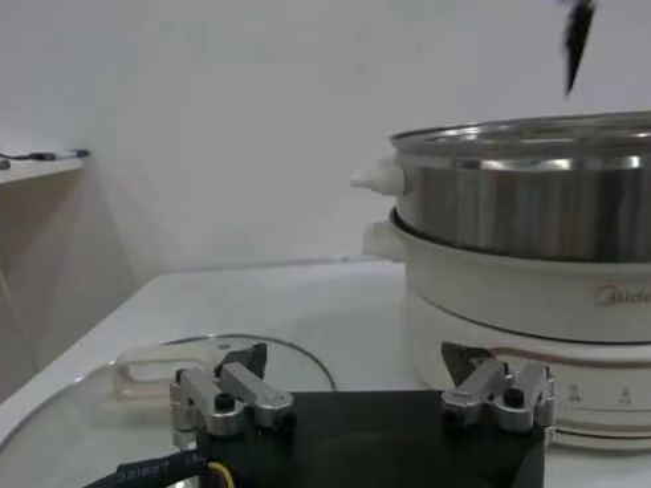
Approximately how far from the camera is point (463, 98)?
0.65 meters

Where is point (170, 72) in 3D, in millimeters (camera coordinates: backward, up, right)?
(-679, 266, -241)

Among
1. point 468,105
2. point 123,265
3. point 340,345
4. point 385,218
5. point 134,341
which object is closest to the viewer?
point 340,345

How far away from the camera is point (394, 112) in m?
0.67

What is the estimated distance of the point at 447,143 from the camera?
0.29 metres

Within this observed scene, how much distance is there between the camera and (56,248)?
777 millimetres

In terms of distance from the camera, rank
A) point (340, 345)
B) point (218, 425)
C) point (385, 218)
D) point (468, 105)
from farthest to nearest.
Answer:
point (385, 218)
point (468, 105)
point (340, 345)
point (218, 425)

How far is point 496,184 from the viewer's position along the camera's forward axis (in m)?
0.27

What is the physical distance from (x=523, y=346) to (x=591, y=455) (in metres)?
0.10

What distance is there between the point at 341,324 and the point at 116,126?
19.44 inches

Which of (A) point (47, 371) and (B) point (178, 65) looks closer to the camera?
(A) point (47, 371)

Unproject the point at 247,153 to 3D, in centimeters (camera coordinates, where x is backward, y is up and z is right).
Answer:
(-70.5, 14.6, -12.6)

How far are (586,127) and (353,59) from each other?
340 mm

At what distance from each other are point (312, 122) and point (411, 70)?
168 mm

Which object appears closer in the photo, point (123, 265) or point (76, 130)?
point (76, 130)

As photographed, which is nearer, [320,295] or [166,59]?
[320,295]

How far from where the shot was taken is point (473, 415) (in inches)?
5.96

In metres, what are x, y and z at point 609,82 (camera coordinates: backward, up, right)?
(-0.626, 0.235, 0.416)

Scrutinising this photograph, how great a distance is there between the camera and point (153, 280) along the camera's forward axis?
2.571ft

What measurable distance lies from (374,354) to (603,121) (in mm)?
349

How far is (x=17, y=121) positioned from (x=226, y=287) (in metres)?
0.45

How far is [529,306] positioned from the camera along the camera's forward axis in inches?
11.26

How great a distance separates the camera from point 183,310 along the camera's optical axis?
1.991 ft
